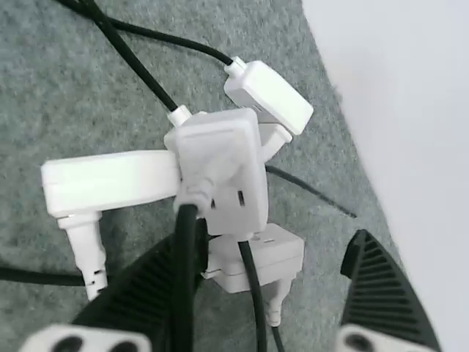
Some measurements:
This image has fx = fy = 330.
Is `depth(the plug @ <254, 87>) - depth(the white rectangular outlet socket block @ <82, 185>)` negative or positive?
positive
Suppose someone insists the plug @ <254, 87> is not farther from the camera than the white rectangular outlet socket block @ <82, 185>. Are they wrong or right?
wrong
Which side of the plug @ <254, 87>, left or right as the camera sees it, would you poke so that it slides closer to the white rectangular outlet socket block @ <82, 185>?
right
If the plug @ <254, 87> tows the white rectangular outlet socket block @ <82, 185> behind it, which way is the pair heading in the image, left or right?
right
